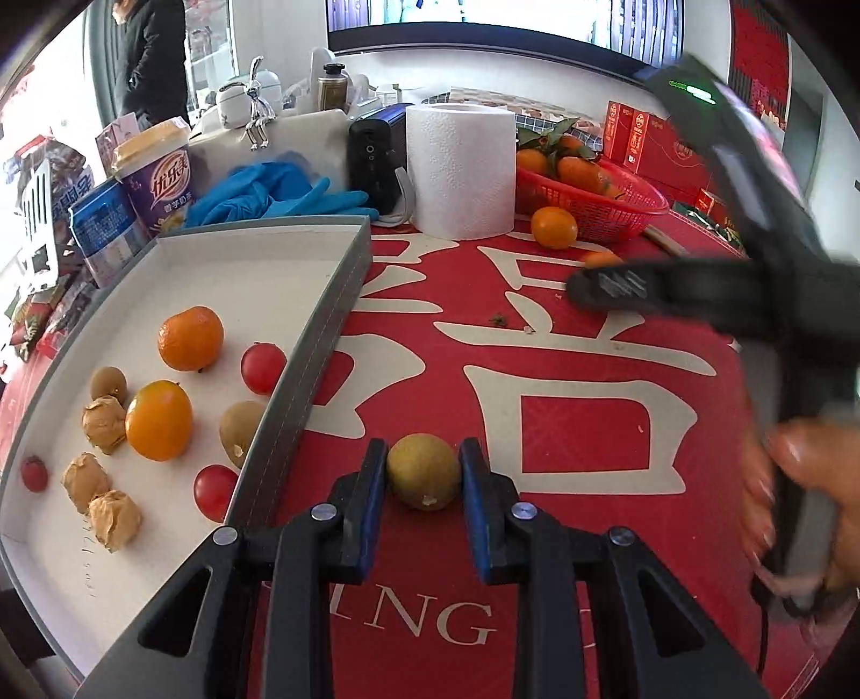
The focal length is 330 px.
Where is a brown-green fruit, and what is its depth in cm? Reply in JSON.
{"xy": [425, 474], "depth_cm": 10.0}
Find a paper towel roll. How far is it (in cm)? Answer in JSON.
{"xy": [461, 149], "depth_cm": 18.0}
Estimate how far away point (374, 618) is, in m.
0.089
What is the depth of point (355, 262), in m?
0.173
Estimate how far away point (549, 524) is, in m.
0.071
